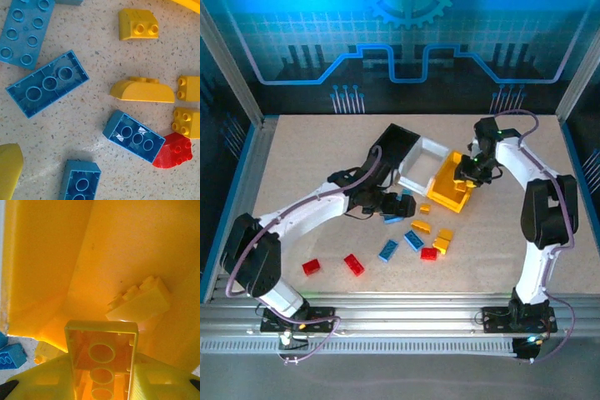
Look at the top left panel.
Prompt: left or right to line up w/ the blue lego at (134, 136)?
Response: right

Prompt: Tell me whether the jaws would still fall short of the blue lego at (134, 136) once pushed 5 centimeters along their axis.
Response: Yep.

